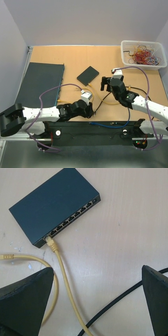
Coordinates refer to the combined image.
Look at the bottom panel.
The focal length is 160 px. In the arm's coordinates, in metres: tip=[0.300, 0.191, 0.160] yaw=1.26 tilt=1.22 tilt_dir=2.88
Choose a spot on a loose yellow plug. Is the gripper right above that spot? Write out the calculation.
Loose yellow plug: at (4, 256)
Going straight down, the gripper lands at: (110, 286)
Offset right in the image ≈ -0.185 m
Offset up in the image ≈ 0.053 m
Image right, in the arm's axes = (cos(yaw), sin(yaw)) = (cos(1.26), sin(1.26)) = (0.306, 0.952)
Image up, in the arm's axes = (-sin(yaw), cos(yaw)) = (-0.952, 0.306)
Move = offset right × image right + offset up × image up = -0.185 × (0.306, 0.952) + 0.053 × (-0.952, 0.306) = (-0.107, -0.160) m
Target = tip + move = (0.300, 0.191) + (-0.107, -0.160) = (0.193, 0.031) m
Length of the move = √((-0.107)² + (-0.160)²) = 0.192 m
Lined up (within 0.02 m)? 0.192 ≥ 0.02, so no
